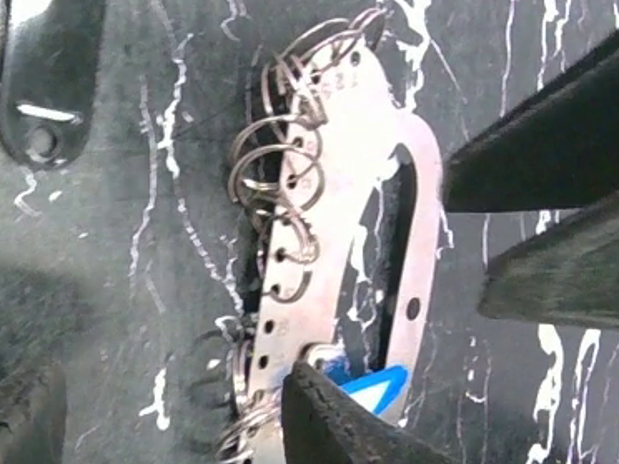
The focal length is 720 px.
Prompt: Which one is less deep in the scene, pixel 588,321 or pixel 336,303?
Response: pixel 588,321

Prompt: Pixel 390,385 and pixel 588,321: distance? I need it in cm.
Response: 9.6

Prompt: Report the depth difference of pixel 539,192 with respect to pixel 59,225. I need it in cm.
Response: 2.3

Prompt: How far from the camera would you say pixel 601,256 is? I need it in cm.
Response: 13.7

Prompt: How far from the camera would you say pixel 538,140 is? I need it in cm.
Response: 16.8

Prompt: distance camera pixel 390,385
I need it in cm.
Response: 23.5

